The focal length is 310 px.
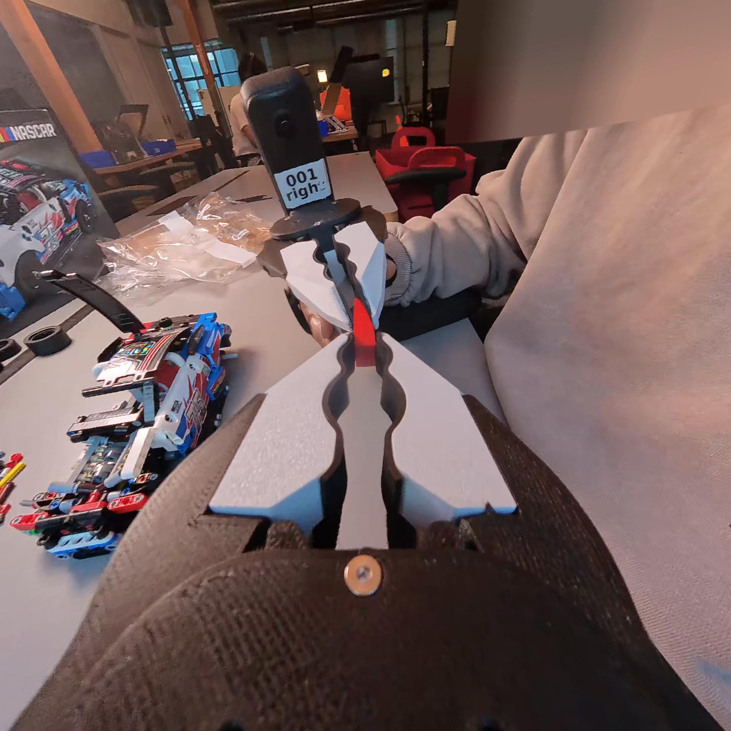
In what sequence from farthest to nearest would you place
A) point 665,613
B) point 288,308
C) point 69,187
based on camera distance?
1. point 69,187
2. point 288,308
3. point 665,613

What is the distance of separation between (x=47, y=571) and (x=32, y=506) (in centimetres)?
5.0

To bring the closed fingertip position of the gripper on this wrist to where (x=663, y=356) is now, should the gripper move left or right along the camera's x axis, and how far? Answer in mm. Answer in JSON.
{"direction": "right", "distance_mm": 165}

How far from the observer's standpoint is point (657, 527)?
0.156 m

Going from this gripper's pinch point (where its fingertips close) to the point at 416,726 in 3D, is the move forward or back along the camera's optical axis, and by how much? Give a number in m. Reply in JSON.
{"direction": "back", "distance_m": 0.116}

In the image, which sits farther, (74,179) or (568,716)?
(74,179)

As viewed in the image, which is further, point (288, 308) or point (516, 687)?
point (288, 308)

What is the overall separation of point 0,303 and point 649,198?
0.765m

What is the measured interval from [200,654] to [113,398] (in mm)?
385

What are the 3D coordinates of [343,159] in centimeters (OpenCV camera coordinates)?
(-9.6, -92.5, 137.5)

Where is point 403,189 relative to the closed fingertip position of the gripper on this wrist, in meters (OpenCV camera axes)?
(0.122, -0.556, 0.839)

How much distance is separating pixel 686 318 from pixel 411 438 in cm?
18.1

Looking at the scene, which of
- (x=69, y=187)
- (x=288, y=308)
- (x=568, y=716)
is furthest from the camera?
(x=69, y=187)

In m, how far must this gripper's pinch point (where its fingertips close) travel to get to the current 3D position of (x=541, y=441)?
0.157

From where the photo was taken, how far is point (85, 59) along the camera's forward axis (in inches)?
141.52

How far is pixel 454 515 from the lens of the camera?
0.208 feet

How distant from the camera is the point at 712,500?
0.143 metres

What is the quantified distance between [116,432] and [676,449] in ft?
1.189

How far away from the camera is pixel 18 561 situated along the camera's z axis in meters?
0.211

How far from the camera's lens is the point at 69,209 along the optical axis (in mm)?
542

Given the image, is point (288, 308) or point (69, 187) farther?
point (69, 187)

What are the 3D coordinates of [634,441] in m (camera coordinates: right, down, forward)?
(0.153, 0.044, 0.175)

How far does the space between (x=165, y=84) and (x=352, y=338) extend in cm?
648.8

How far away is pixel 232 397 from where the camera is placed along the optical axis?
31.7cm

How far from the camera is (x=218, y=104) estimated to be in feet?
7.173

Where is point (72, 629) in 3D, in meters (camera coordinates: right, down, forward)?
(-0.171, 0.154, 0.179)

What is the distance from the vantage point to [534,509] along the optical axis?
64mm
